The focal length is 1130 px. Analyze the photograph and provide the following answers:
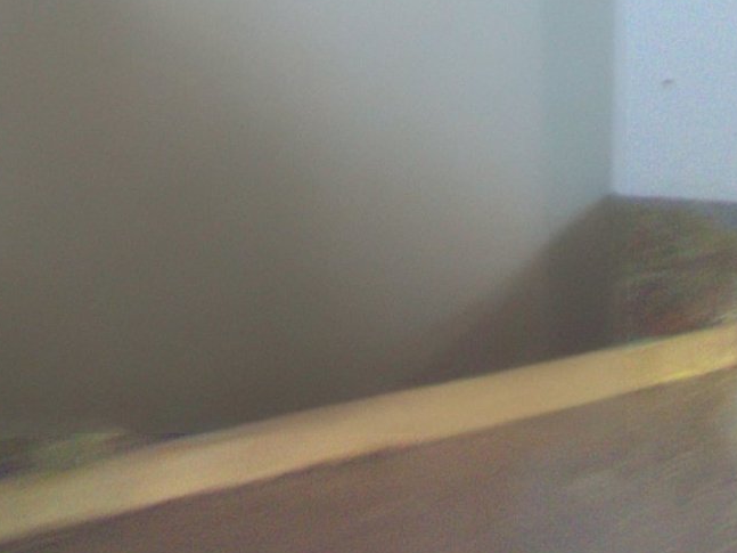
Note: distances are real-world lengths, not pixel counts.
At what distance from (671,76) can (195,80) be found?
14.7m

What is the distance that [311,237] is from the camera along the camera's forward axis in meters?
5.44

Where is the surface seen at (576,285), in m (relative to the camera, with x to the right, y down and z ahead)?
(1.32, 0.04, 7.68)

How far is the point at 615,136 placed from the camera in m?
19.1

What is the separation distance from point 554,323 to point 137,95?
11.6ft

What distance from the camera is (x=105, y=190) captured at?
4.71 m

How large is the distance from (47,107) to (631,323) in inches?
163

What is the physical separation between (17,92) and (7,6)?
0.34 meters

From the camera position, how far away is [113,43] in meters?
4.66

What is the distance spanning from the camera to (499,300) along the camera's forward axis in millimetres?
6369

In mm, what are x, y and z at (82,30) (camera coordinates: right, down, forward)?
(-1243, -1018, 4718)

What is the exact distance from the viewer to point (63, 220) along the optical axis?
4600mm

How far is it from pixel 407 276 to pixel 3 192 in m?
2.24

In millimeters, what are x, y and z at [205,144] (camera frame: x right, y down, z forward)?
(-741, -567, 5011)

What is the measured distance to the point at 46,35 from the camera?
4615mm

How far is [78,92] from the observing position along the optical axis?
15.0 ft

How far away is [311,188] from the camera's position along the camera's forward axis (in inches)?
215
